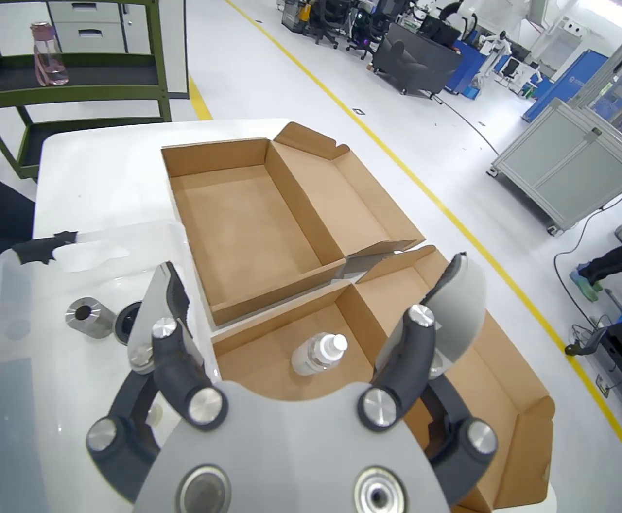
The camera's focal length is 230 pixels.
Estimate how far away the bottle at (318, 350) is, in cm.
24.2
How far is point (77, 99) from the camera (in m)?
0.800
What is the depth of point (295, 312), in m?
0.322
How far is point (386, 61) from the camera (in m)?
2.828
